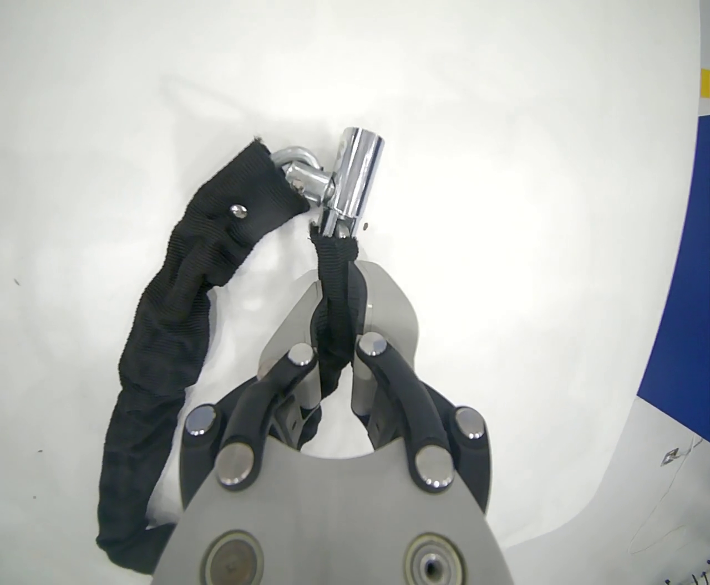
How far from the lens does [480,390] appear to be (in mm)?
178

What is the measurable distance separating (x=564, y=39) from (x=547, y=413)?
248 millimetres

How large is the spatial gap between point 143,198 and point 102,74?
5.3 centimetres

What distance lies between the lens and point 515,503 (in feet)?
0.729

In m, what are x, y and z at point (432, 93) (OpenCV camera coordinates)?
(0.043, -0.091, 0.125)

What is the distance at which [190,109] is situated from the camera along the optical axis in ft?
0.367

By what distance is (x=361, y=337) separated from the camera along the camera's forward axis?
0.288ft

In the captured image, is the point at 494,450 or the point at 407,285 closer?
the point at 407,285

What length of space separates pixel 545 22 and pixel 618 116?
0.072 meters

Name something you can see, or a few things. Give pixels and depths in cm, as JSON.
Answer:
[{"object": "lock", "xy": [165, 343], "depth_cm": 12.0}, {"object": "shiny chrome cylinder", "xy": [359, 168], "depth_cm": 11.1}]

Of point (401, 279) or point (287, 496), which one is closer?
point (287, 496)

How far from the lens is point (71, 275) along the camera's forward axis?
121 millimetres

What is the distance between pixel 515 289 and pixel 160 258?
19.8 cm

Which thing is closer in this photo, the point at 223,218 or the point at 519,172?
the point at 223,218

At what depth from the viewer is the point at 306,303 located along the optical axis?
11.0 centimetres

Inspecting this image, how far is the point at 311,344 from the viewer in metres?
0.092

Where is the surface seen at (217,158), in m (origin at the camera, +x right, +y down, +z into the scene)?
(-0.057, -0.055, 0.118)

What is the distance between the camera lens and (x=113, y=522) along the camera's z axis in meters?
0.141
